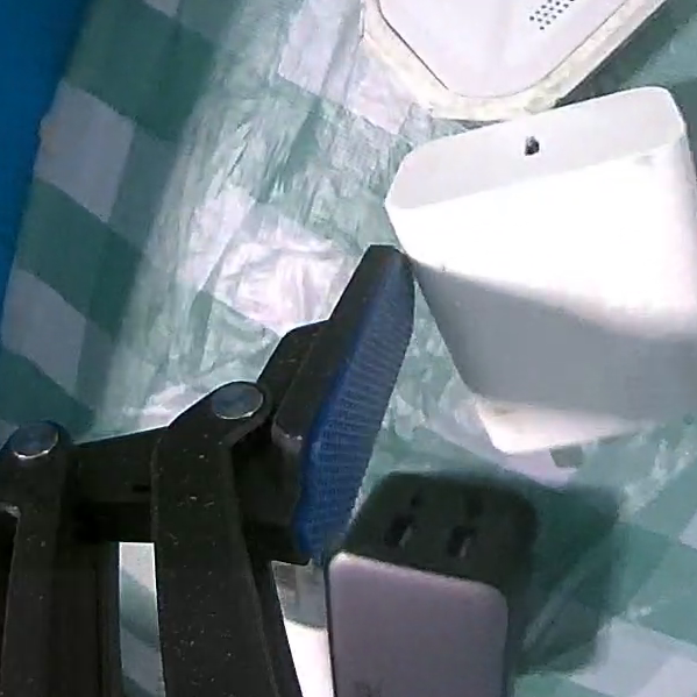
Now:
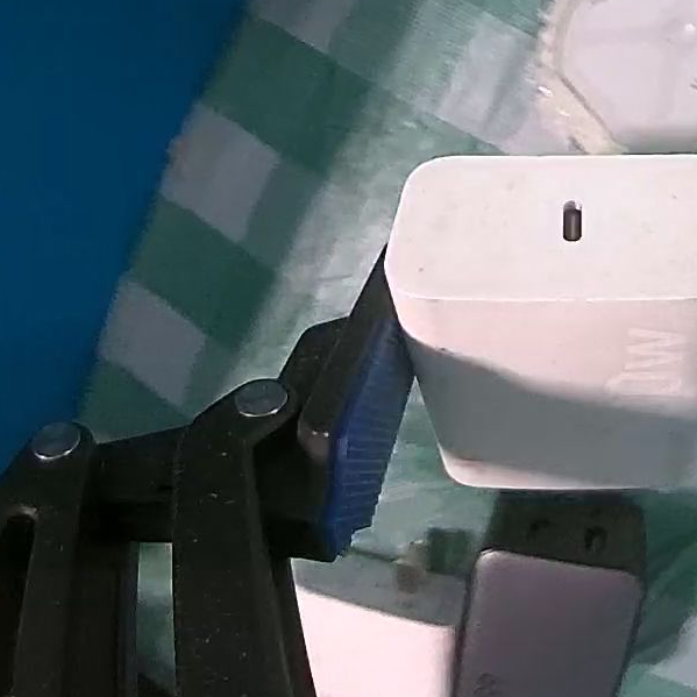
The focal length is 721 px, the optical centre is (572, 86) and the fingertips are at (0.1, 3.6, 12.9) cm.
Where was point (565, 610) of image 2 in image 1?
[426, 619]
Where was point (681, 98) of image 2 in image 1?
[518, 32]
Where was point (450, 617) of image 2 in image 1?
[322, 621]
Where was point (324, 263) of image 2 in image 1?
[182, 238]
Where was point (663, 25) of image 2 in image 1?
out of view
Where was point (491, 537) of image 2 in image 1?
[348, 538]
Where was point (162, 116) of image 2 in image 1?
[17, 95]
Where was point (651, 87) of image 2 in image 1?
[482, 22]
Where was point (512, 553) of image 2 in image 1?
[361, 557]
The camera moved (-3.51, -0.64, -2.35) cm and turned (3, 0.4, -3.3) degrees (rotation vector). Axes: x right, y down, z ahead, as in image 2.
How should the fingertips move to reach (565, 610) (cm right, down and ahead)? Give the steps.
Same point in image 1: (426, 619)
Lens distortion: too large to triangulate
Estimated depth ≈ 13.2 cm
Right of the camera ≈ -0.2 cm
Down from the camera ≈ 11.9 cm
From the fingertips = (right, down, depth) - fingertips = (-0.2, 11.9, 13.2) - (0.1, 3.6, 12.9) = (-0.3, 8.3, 0.3) cm
Would closing now pinch that exact spot? no
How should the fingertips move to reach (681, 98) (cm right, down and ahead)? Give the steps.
Same point in image 1: (518, 32)
Lens distortion: small
Without the rotation = (518, 32) rotated by (-3, -0.4, 3.3) degrees = (515, 67)
Shift in x = 515 - 681 = -166 px
Pixels from centre = 515 - 572 = -57 px
Depth = (focal length × move right - pixels from centre × move ahead) / shift = (721 × (-3.51) - (-57) × (-2.35)) / (-166) = (-2530.71 - 133.95) / (-166) = -2664.66 / (-166) = 16.1 cm
Right of the camera = (x - centre x) × depth / focal length = (681 - 572) × 16.1 / 721 = 2.4 cm
Down from the camera = (y - centre y) × depth / focal length = (98 - 86) × 16.1 / 721 = 0.3 cm
From the fingertips = (right, down, depth) - fingertips = (2.4, 0.3, 16.1) - (0.1, 3.6, 12.9) = (2.3, -3.3, 3.2) cm
Would closing now pinch that exact spot? no
